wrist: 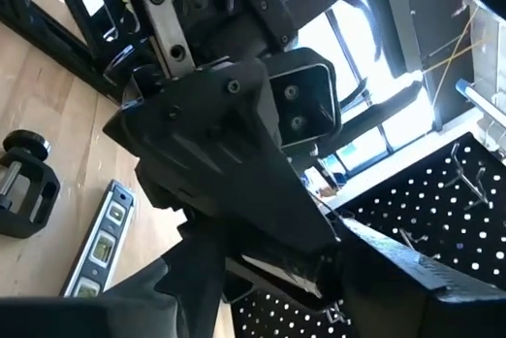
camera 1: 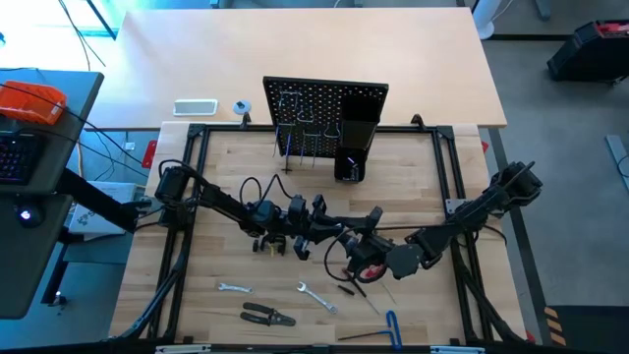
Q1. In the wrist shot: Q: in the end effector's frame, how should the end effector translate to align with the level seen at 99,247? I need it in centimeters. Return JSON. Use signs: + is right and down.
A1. {"right_cm": -18.1, "down_cm": 14.1}

